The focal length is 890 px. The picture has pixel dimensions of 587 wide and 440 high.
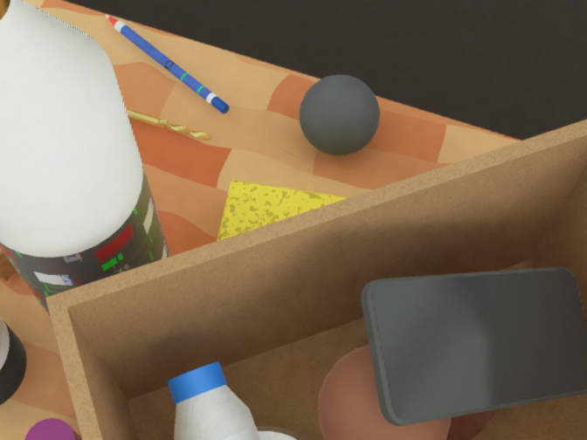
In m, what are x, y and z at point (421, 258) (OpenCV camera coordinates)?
(0.076, 0.023, 0.529)

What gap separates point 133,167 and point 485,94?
0.86 meters

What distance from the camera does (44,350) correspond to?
582 millimetres

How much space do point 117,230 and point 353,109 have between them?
0.705 ft

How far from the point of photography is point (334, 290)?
0.52 m

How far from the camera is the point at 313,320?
0.56 m

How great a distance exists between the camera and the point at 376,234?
1.545ft

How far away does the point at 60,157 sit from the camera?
0.37 meters

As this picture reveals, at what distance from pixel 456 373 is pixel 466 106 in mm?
877

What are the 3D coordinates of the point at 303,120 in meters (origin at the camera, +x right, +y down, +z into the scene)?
(0.007, -0.069, 0.617)

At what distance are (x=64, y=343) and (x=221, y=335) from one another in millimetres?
132

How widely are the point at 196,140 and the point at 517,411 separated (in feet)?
0.95

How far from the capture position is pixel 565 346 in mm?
468

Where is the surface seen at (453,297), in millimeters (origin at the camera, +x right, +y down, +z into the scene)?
(79, 38, 438)

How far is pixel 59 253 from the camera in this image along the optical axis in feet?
1.44

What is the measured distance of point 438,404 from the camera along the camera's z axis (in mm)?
416

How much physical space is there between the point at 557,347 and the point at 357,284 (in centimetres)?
12.1

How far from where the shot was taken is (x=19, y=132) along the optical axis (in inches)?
14.18
